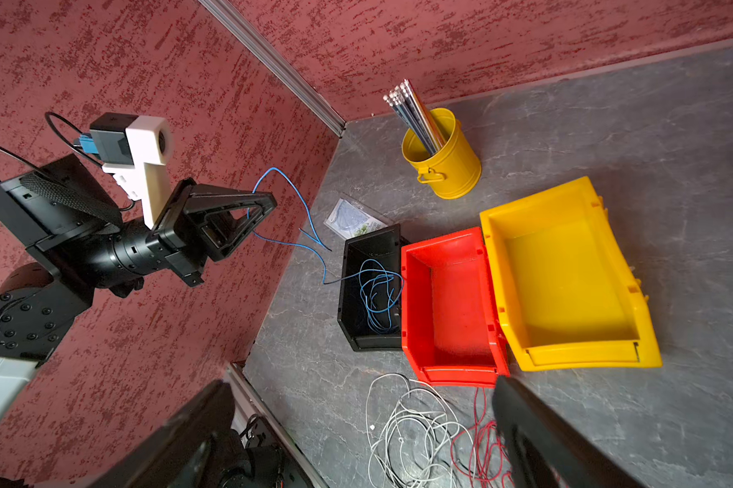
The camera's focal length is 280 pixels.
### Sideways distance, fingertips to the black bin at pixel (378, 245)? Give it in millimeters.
right: 34 millimeters

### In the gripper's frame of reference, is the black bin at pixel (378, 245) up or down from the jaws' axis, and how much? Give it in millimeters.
down: 159 millimeters

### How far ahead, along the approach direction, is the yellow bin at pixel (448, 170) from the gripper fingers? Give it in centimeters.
38.2 centimeters

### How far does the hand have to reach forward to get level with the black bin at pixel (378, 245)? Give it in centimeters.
39.6 centimeters

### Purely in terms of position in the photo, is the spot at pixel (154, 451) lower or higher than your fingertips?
lower

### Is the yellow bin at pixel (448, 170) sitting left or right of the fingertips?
right

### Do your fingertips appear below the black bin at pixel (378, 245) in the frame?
yes

